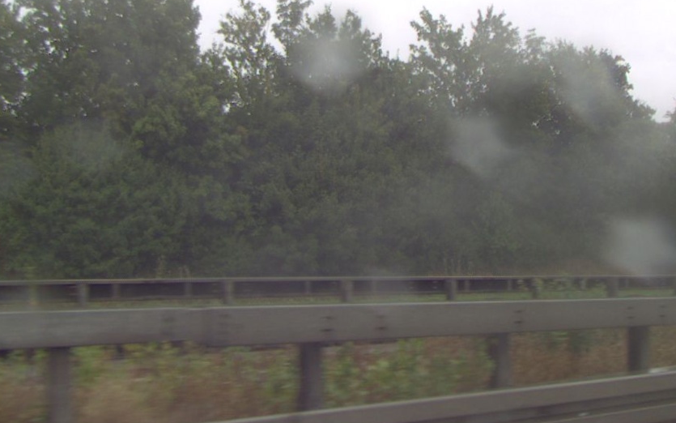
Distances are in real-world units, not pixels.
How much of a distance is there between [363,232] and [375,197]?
1.53m

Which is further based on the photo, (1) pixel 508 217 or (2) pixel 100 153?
(1) pixel 508 217

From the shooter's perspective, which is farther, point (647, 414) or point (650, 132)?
point (650, 132)

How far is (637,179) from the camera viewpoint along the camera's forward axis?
148 ft

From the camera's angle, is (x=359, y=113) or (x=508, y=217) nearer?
(x=359, y=113)

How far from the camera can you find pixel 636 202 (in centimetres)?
4524

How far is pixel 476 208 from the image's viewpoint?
122 ft

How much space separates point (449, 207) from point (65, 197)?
17.7 meters

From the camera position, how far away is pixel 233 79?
37.1 m

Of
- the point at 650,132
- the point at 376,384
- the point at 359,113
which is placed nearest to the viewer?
the point at 376,384

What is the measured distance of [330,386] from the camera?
14.7 ft

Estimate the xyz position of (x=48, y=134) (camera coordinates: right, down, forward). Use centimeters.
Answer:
(-1047, -266, 2845)

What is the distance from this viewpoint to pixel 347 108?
35.5m

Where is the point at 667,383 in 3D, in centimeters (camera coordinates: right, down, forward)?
(211, 106, 517)

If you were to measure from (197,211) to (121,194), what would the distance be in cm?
334

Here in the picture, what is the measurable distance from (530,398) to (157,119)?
88.5 feet

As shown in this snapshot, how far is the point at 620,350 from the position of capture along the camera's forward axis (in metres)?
6.49

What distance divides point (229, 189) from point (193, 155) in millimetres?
2038

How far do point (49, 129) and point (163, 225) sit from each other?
5.37 meters

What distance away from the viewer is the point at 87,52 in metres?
31.9

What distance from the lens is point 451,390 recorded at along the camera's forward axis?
4.69 meters

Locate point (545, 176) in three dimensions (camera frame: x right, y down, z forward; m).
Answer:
(11.33, -1.86, 44.30)

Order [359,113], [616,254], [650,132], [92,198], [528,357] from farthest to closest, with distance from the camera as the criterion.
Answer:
[650,132] → [616,254] → [359,113] → [92,198] → [528,357]
